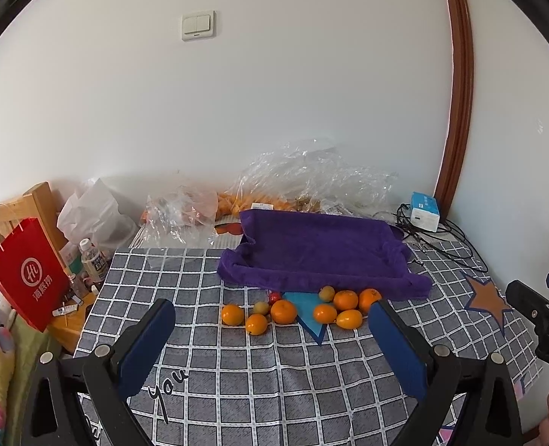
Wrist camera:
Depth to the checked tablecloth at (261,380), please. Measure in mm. 250
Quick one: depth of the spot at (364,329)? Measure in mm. 320
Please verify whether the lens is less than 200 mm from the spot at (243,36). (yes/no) no
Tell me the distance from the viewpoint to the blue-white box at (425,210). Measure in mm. 552
